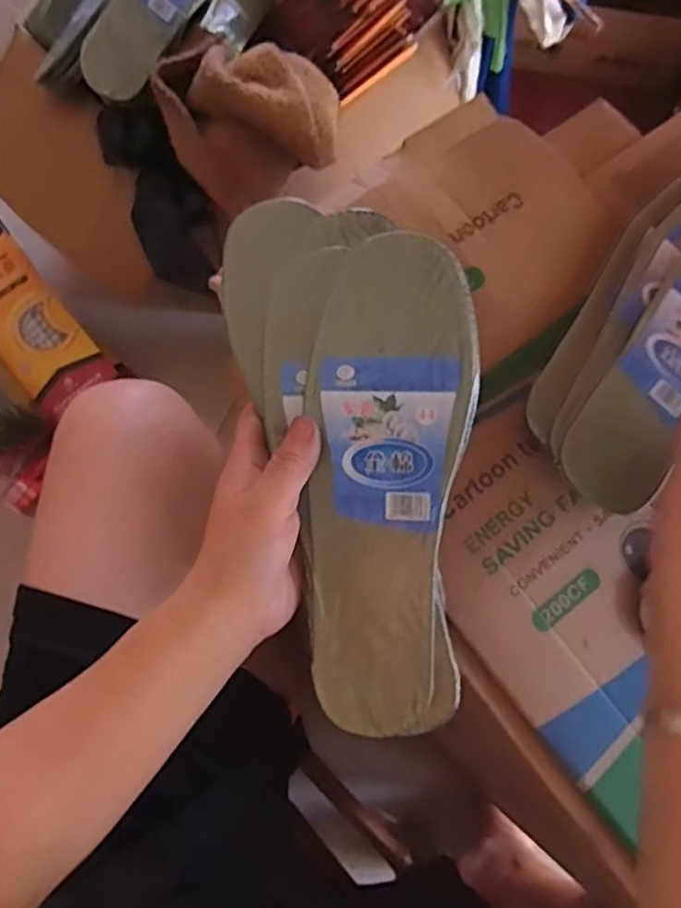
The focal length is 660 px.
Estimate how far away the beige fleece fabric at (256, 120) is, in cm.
61.7
